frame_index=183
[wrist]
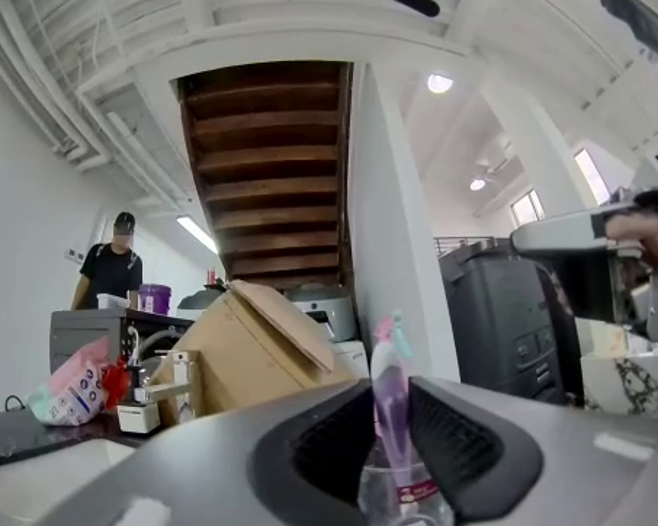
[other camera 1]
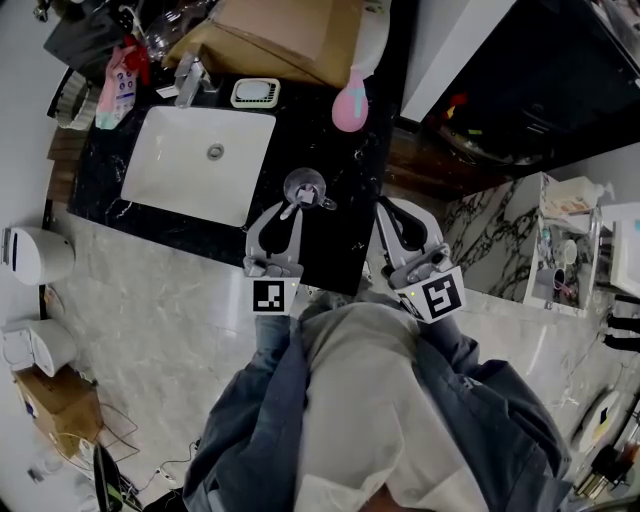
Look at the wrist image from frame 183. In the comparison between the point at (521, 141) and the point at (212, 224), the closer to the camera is the point at (521, 141).
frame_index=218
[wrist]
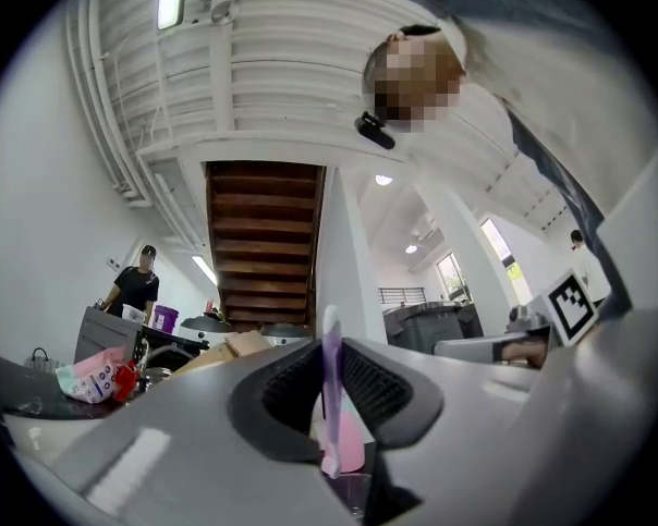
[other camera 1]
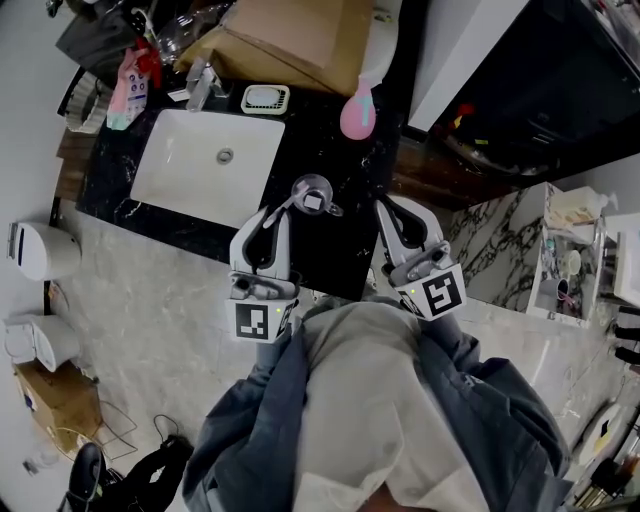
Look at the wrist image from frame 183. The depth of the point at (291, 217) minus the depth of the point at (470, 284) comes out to 125 centimeters.
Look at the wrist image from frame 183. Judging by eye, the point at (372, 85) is 114 centimeters from the camera.
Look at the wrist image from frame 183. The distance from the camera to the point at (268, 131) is 158 centimeters.
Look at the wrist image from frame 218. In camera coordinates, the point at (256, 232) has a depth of 175 centimeters.
